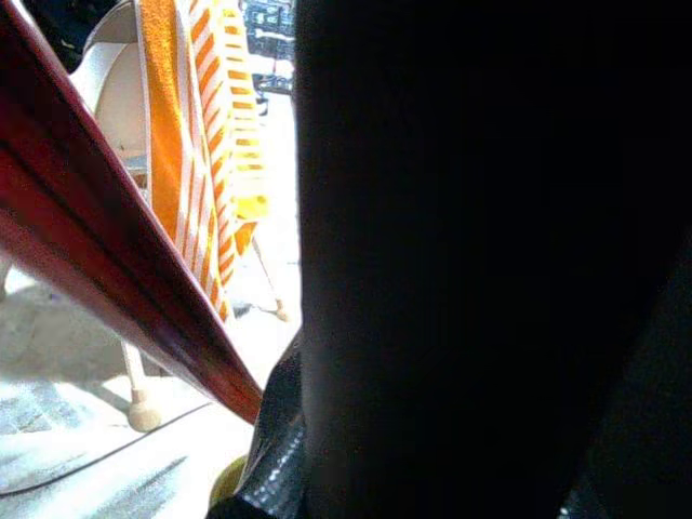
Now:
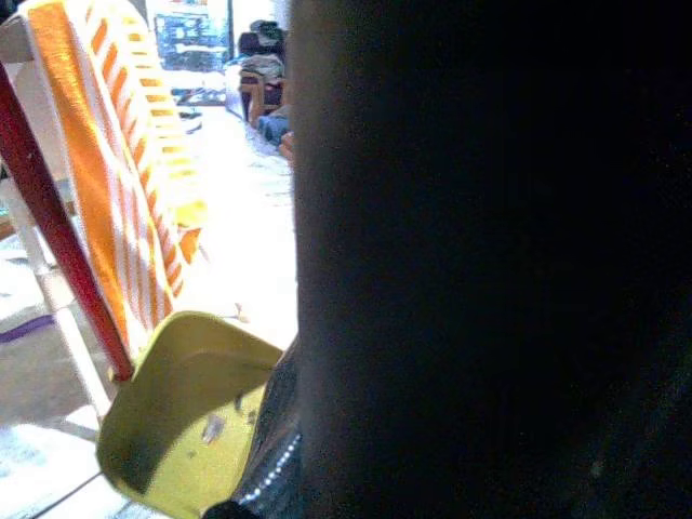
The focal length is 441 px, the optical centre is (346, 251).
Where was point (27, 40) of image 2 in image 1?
[135, 23]
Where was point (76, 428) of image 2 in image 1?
[111, 396]
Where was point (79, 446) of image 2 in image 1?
[112, 414]
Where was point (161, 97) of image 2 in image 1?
[244, 91]
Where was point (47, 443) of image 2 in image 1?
[83, 405]
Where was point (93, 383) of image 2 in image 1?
[133, 355]
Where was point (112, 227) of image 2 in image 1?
[178, 211]
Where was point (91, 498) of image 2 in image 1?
[115, 469]
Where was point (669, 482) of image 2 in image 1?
on the gripper
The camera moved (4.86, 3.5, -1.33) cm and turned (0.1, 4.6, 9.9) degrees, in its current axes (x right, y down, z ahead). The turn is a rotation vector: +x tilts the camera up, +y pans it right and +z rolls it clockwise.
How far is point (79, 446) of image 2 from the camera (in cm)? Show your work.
Same point in image 1: (112, 414)
Lens distortion: small
With the camera's turn undone = (112, 414) rotated by (-0.1, -4.6, -9.9) degrees = (98, 465)
Shift in x = 98 - 79 = 19 px
Pixels from centre = 98 - 346 = -248 px
Depth = (focal length * move right - pixels from centre * move ahead) / shift = (441 * 4.86 - (-248) * (-1.33)) / 19 = (2143.26 - 329.84) / 19 = 1813.42 / 19 = 95.4 cm
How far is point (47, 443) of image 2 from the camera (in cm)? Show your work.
Same point in image 1: (83, 405)
Lens distortion: small
With the camera's turn undone = (83, 405) rotated by (-0.1, -4.6, -9.9) degrees = (65, 462)
Shift in y = 462 - 443 = 19 px
Pixels from centre = 462 - 251 = 211 px
Depth = (focal length * move down - pixels from centre * move ahead) / shift = (441 * 3.5 - 211 * (-1.33)) / 19 = (1543.5 - (-280.63)) / 19 = 1824.13 / 19 = 96.0 cm
